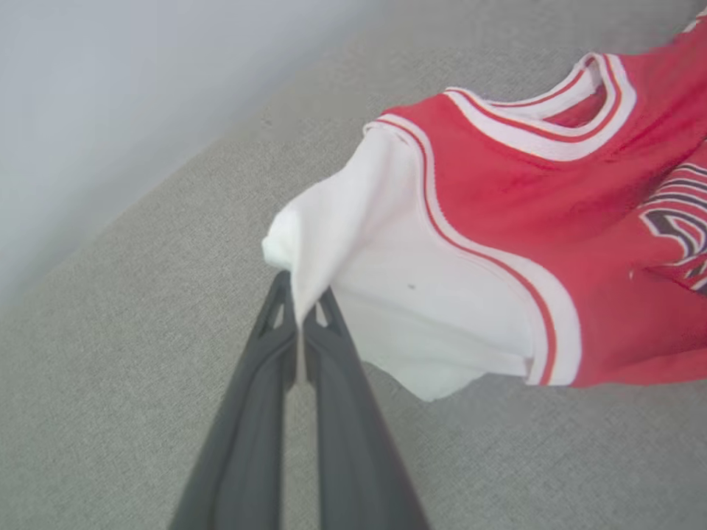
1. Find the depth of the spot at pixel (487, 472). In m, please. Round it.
roughly 0.21 m
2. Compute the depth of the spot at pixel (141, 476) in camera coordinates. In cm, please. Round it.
roughly 23 cm
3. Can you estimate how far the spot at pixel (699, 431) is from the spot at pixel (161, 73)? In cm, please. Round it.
roughly 57 cm
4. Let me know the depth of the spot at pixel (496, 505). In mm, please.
roughly 210 mm
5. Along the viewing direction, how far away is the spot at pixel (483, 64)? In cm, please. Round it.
roughly 31 cm
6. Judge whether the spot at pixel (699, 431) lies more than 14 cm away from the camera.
yes
